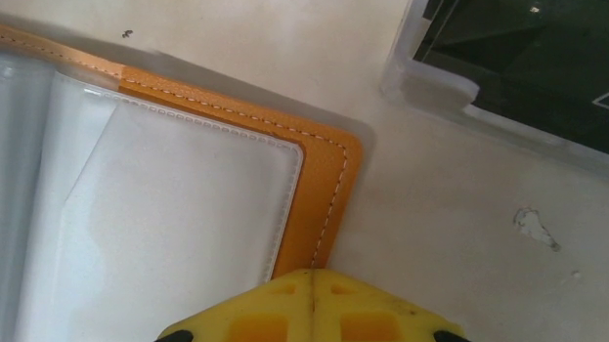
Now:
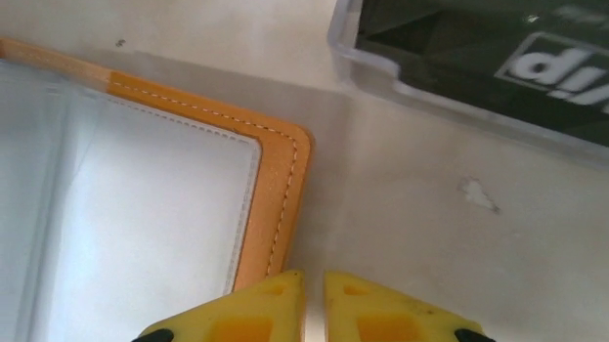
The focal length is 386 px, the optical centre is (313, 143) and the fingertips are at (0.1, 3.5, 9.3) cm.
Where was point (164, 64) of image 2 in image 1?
[178, 63]
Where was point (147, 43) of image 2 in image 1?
[158, 35]
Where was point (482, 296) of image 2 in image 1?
[529, 339]
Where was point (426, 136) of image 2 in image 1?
[478, 159]
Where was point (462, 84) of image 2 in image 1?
[543, 108]
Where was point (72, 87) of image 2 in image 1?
[70, 83]
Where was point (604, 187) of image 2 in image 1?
out of view
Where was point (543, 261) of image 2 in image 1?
[603, 305]
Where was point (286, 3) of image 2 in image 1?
out of view
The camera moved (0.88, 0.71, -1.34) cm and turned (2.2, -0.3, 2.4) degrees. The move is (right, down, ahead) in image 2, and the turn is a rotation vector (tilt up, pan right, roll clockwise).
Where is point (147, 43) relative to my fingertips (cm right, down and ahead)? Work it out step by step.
Match in image 1: (158, 35)
Lens distortion: small
Without the rotation = (158, 35) rotated by (-2.2, 0.3, -2.4) degrees = (158, 57)
Parallax in y = 57 − 43 = 14 px
Pixels from centre = 57 − 143 = -86 px
Depth = (focal length × move down − pixels from centre × move ahead) / parallax = (386 × 0.71 − (-86) × (-1.34)) / 14 = (274.06 − 115.24) / 14 = 158.82 / 14 = 11.3 cm
Right of the camera = (x − centre x) × depth / focal length = (147 − 313) × 11.3 / 386 = -4.9 cm
Down from the camera = (y − centre y) × depth / focal length = (43 − 143) × 11.3 / 386 = -2.9 cm
From the fingertips = (right, down, depth) − fingertips = (-4.9, -2.9, 11.3) − (0.1, 3.5, 9.3) = (-5.0, -6.4, 2.0) cm
Is that point where the fingertips would close? no
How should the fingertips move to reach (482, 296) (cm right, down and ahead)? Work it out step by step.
Match in image 1: (529, 339)
Lens distortion: small
Without the rotation = (529, 339) rotated by (-2.2, 0.3, -2.4) degrees = (545, 349)
Parallax in x = 545 − 482 = 63 px
Pixels from centre = 545 − 313 = 232 px
Depth = (focal length × move right − pixels from centre × move ahead) / parallax = (386 × 0.88 − 232 × (-1.34)) / 63 = (339.68 − (-310.88)) / 63 = 650.56 / 63 = 10.3 cm
Right of the camera = (x − centre x) × depth / focal length = (482 − 313) × 10.3 / 386 = 4.5 cm
Down from the camera = (y − centre y) × depth / focal length = (296 − 143) × 10.3 / 386 = 4.1 cm
From the fingertips = (right, down, depth) − fingertips = (4.5, 4.1, 10.3) − (0.1, 3.5, 9.3) = (4.4, 0.6, 1.0) cm
Is that point where the fingertips would close? maybe
